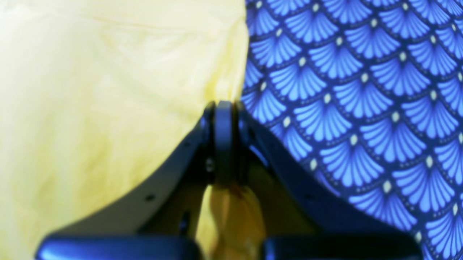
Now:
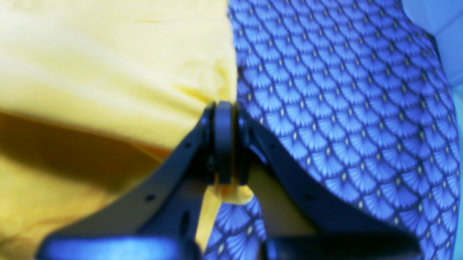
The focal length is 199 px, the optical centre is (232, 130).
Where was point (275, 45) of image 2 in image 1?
[308, 71]
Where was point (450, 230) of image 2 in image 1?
out of view
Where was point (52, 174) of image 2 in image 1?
out of view
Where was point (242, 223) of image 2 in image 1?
out of view
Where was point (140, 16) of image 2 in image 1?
[83, 80]
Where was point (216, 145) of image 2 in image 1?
on the gripper
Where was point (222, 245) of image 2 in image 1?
out of view
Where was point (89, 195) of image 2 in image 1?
out of view
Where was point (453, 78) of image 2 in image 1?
out of view
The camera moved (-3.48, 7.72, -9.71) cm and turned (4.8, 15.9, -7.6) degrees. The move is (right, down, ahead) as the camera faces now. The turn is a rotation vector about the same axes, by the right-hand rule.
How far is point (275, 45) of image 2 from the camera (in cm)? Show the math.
Match in image 1: (308, 71)
Lens distortion: small
Without the rotation = (308, 71) rotated by (-4.8, -15.9, 7.6) degrees = (254, 98)
Disparity in y = 98 - 45 = 53 px
Pixels from centre = 98 - 130 = -32 px
Depth = (focal length * move down - pixels from centre * move ahead) / disparity = (199 * 7.72 - (-32) * (-9.71)) / 53 = (1536.28 - 310.72) / 53 = 1225.56 / 53 = 23.1 cm
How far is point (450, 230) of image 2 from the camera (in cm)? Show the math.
Match in image 1: out of view, so can't triangulate
Depth by eye: about 19.9 cm
